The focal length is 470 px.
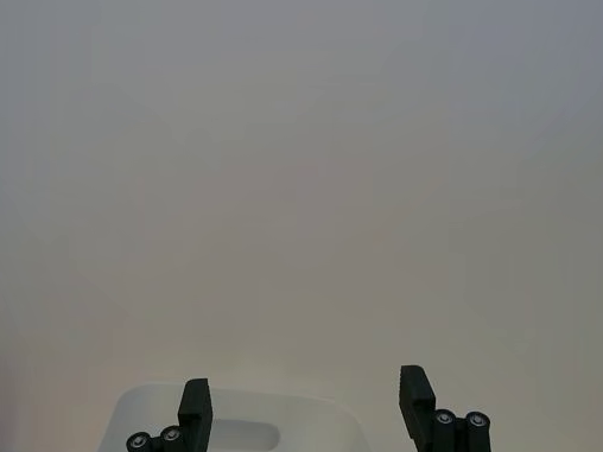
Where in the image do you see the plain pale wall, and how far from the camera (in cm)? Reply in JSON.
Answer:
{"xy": [297, 127], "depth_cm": 37.0}

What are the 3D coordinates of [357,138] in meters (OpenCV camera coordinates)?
(0.045, -0.070, 0.375)

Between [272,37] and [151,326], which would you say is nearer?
[272,37]

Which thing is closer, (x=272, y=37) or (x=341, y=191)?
(x=272, y=37)

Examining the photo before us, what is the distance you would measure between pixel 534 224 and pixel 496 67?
0.138 metres

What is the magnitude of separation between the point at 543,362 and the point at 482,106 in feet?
0.818

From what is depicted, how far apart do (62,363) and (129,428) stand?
0.094 metres

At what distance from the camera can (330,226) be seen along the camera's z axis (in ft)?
1.281

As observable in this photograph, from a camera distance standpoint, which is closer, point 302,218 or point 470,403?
point 302,218

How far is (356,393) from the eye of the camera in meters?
0.433

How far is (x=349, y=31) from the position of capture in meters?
0.356

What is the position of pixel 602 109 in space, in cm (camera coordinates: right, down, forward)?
(24.7, -9.6, 38.6)

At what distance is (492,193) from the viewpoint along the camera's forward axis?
1.299 feet

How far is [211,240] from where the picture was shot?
0.385 m

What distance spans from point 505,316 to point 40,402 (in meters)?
0.425

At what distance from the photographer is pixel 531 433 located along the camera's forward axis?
0.462 m

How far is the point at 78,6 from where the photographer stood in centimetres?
33.7

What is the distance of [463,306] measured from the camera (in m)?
0.419
